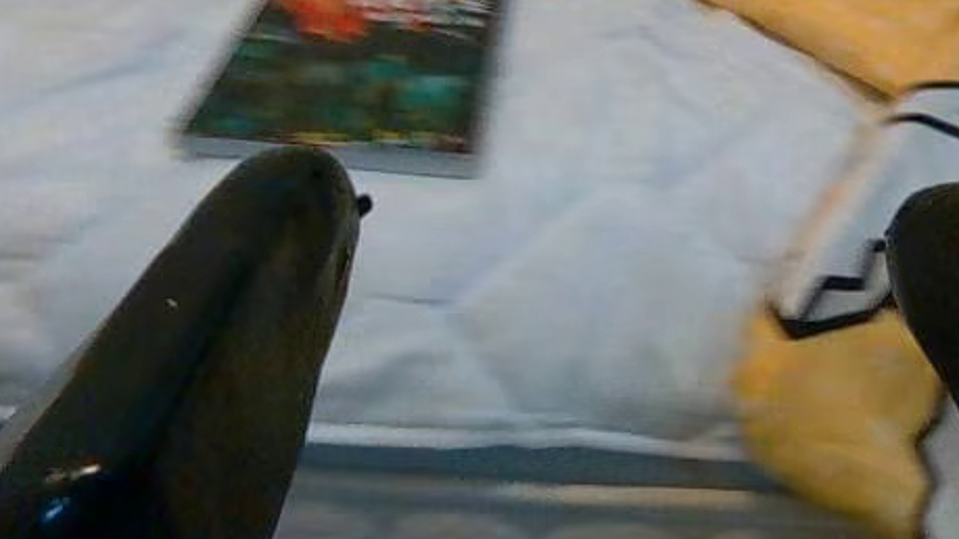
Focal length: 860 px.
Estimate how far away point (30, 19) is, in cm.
50.1
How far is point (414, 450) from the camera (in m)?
0.368
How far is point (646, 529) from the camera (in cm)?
38.3
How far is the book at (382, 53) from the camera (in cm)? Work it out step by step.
True size ≈ 14.3 cm
Edges: (234, 40), (494, 64)
Size in pixels = √((494 - 234)² + (64 - 40)²) = 261 px
Distance = focal length · true size / size in pixels = 860 · 14.3 / 261 = 47.1 cm
